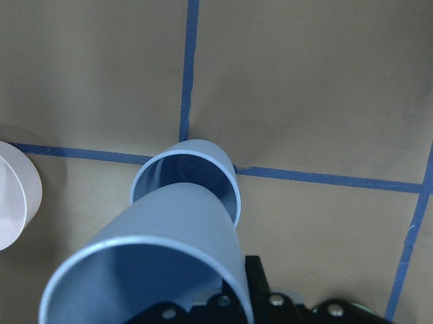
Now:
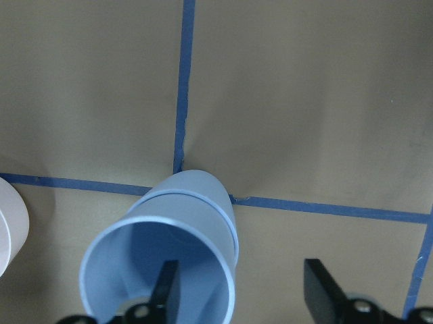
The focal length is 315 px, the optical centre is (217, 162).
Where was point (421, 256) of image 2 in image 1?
[413, 224]
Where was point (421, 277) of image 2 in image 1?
[413, 245]
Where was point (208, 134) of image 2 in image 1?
[212, 106]
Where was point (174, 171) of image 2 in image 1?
[180, 141]
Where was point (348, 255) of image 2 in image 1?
[343, 223]
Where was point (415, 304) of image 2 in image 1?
[407, 271]
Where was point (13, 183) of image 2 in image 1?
[27, 153]
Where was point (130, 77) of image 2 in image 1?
[139, 50]
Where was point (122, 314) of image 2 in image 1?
on the gripper
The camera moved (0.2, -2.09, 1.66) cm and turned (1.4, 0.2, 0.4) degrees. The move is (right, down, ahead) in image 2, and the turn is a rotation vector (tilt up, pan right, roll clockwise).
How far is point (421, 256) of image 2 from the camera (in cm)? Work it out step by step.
Match in image 1: (413, 224)
Lens distortion: small
Without the rotation = (413, 224) rotated by (-1.4, -0.2, -0.4) degrees = (413, 231)
Shift in y = 231 − 256 = -25 px
Pixels from centre = 231 − 162 = 69 px
Depth = (focal length × move down − pixels from centre × move ahead) ÷ shift = (315 × (-2.09) − 69 × 1.66) ÷ (-25) = (-658.35 − 114.54) ÷ (-25) = -772.89 ÷ (-25) = 30.9 cm
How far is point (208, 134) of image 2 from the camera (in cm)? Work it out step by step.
Match in image 1: (212, 106)
Lens distortion: small
Without the rotation = (212, 106) rotated by (-1.4, -0.2, -0.4) degrees = (211, 114)
Shift in y = 114 − 134 = -20 px
Pixels from centre = 114 − 162 = -48 px
Depth = (focal length × move down − pixels from centre × move ahead) ÷ shift = (315 × (-2.09) − (-48) × 1.66) ÷ (-20) = (-658.35 − (-79.68)) ÷ (-20) = -578.67 ÷ (-20) = 28.9 cm
